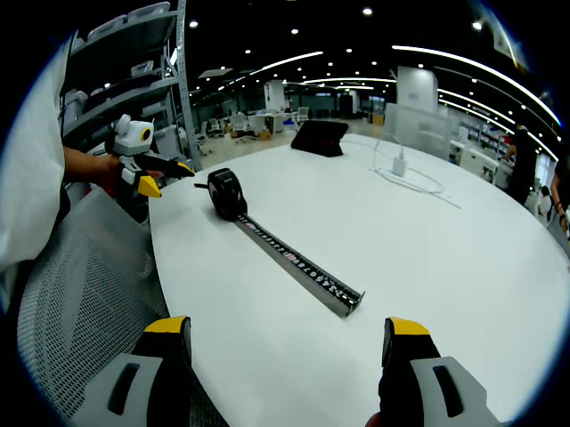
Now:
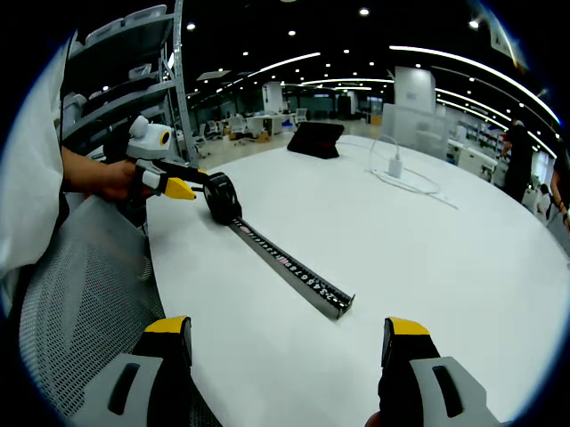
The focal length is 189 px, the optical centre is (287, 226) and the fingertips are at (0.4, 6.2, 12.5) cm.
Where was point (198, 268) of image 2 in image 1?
[200, 265]
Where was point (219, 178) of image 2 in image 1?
[224, 174]
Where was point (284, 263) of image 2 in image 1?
[292, 260]
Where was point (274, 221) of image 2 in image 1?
[280, 218]
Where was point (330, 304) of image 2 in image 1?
[340, 301]
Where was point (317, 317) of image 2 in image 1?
[325, 314]
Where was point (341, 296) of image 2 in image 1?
[351, 293]
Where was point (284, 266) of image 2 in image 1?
[292, 263]
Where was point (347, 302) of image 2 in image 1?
[357, 300]
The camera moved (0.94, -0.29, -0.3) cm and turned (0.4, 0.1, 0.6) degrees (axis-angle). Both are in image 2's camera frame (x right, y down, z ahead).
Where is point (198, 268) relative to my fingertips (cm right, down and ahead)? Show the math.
In image 1: (200, 265)
Lens distortion: small
Corrected for the turn = (200, 265) rotated by (-0.4, -0.1, -0.6) degrees = (200, 267)
Disparity in x = 200 − 198 = 2 px, too small to triangulate
Estimated depth ≈ 25.0 cm
Right of the camera ≈ -13.0 cm
Down from the camera ≈ 6.2 cm
From the fingertips = (right, down, depth) − fingertips = (-13.0, 6.2, 25.0) − (0.4, 6.2, 12.5) = (-13.4, 0.0, 12.5) cm
Between the fingers? no
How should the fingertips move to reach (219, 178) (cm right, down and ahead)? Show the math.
In image 1: (224, 174)
Lens distortion: small
Corrected for the turn = (224, 174) rotated by (-0.4, -0.1, -0.6) degrees = (223, 176)
Disparity in x = 223 − 219 = 4 px, too small to triangulate
Estimated depth ≈ 31.2 cm
Right of the camera ≈ -12.0 cm
Down from the camera ≈ -8.5 cm
From the fingertips = (right, down, depth) − fingertips = (-12.0, -8.5, 31.2) − (0.4, 6.2, 12.5) = (-12.4, -14.7, 18.7) cm
Between the fingers? no
